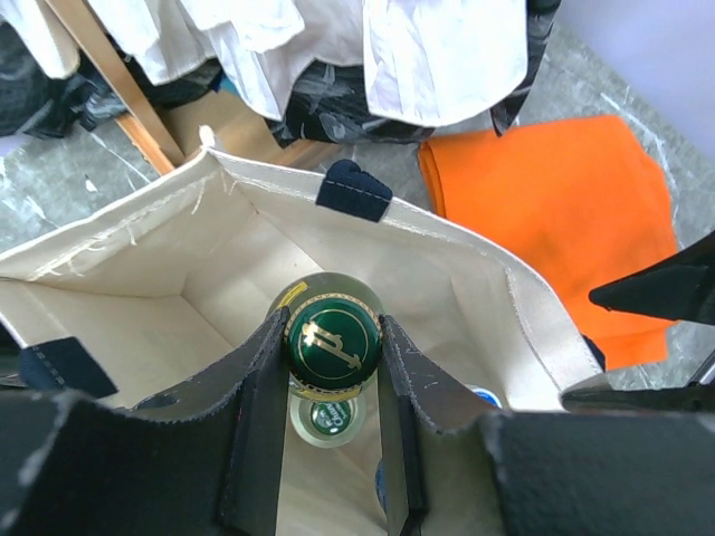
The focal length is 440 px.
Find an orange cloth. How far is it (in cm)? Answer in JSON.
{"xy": [570, 194], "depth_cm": 49.2}
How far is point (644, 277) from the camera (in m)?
0.288
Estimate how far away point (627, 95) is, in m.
0.568
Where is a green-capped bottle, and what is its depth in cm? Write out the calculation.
Pixel: (333, 334)
Opposite edges: (285, 350), (377, 322)
Size in pixels = sqrt((377 - 285)**2 + (350 - 322)**2) = 96 px
True size ~ 2.7 cm
Distance from the camera = focal length * true size / size in pixels = 440 * 2.7 / 96 = 12.4 cm
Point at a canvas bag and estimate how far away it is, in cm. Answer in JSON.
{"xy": [162, 281], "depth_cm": 38.9}
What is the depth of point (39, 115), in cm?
43.9
